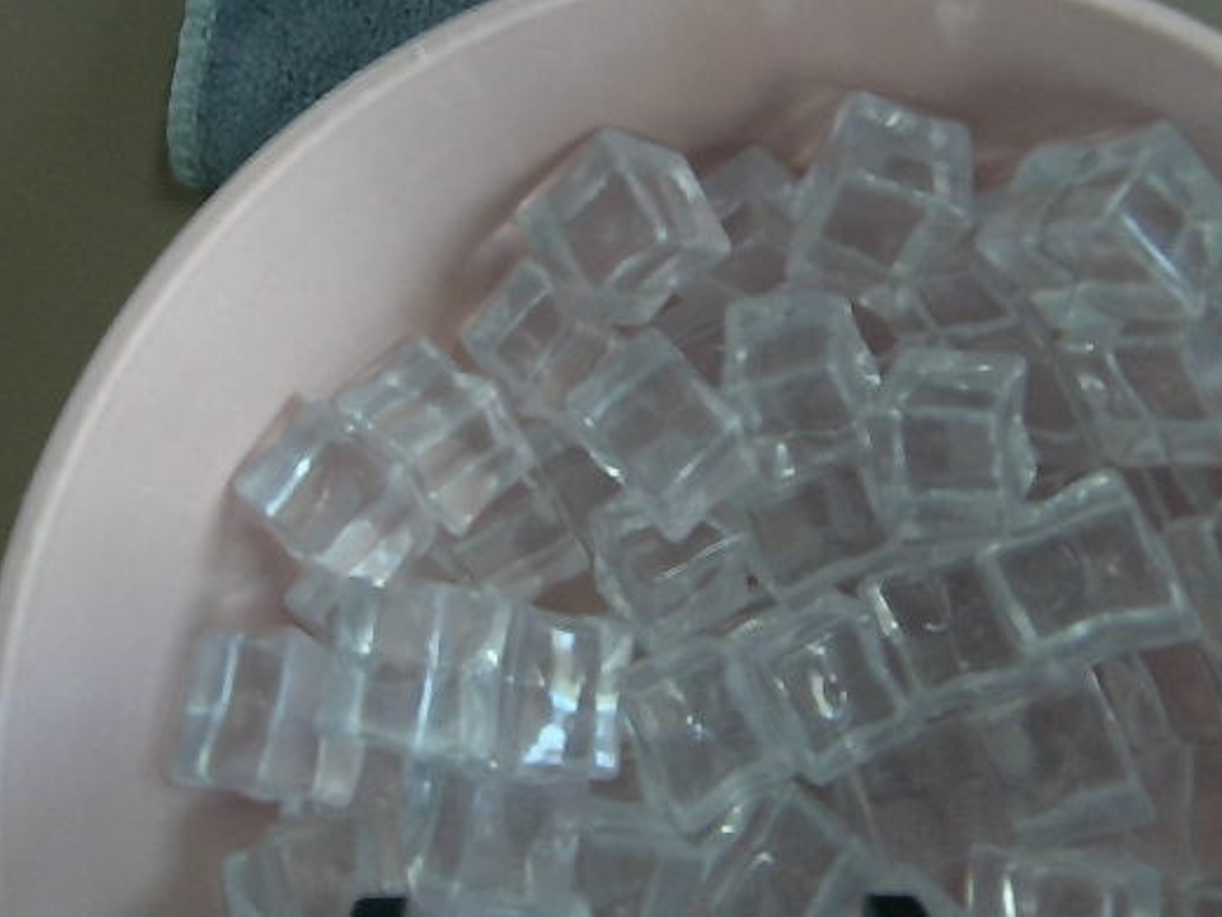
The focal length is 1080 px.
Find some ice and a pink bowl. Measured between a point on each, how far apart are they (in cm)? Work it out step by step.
Ice: pixel (622, 226), depth ≈ 16.7 cm
Pink bowl: pixel (716, 43), depth ≈ 15.0 cm
Gap in the image plane ≈ 2.6 cm
Depth gap = 16.7 - 15.0 = 1.7 cm
Distance = sqrt(gap in the image plane^2 + depth gap^2) = sqrt(2.6^2 + 1.7^2) = 3.1 cm
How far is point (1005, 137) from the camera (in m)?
0.159
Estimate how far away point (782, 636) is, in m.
0.175
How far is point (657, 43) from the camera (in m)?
0.148
